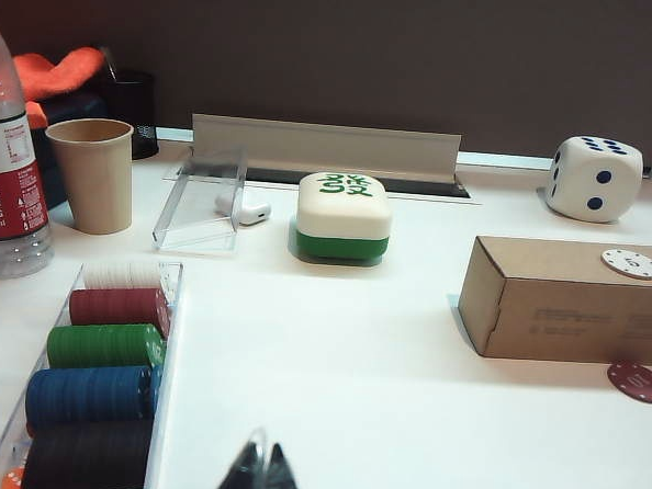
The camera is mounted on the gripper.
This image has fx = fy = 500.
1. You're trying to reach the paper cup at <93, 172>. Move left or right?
left
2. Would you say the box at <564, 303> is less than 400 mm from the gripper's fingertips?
yes
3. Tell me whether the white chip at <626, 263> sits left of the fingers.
no
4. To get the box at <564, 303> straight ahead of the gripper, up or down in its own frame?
down
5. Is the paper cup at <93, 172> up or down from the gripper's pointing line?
down
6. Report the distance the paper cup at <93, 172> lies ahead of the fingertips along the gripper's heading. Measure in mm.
362 mm
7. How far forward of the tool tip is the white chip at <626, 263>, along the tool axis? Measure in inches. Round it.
10 in
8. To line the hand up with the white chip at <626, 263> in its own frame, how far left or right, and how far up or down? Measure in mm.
right: 230 mm, then down: 92 mm
